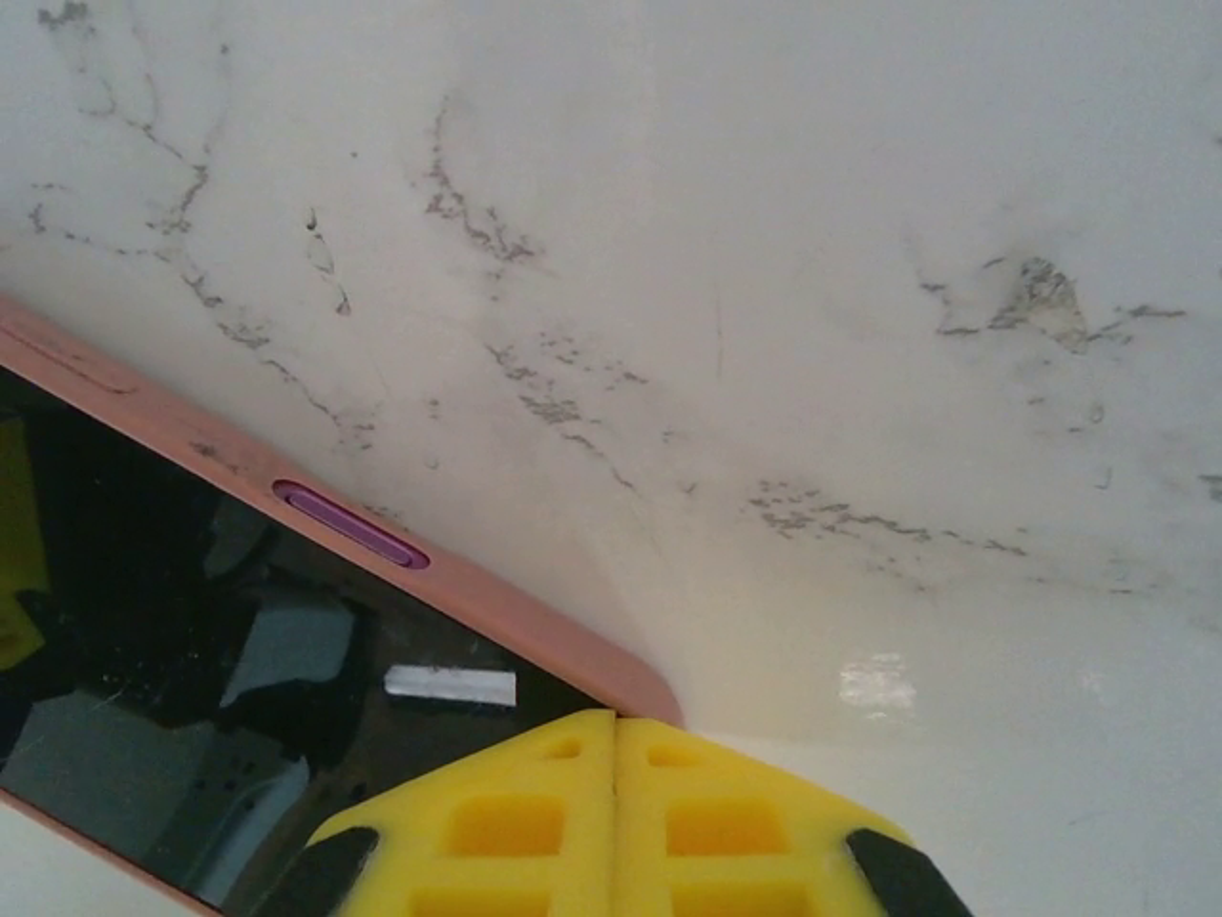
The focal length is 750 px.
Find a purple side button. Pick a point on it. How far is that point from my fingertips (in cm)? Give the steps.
Where the fingertips would meet: at (615, 755), depth ≈ 9.3 cm
Purple side button: at (350, 524), depth ≈ 8.9 cm
Forward = object depth - fingertip depth = 8.9 - 9.3 = -0.4 cm
Right of the fingertips ≈ -3.1 cm
Down from the fingertips ≈ -2.9 cm
Distance = sqrt(forward^2 + right^2 + down^2) = sqrt((-0.4)^2 + (-3.1)^2 + (-2.9)^2) = 4.3 cm
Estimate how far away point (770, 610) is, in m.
0.088
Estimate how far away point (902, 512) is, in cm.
8.1
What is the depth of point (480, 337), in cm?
8.3
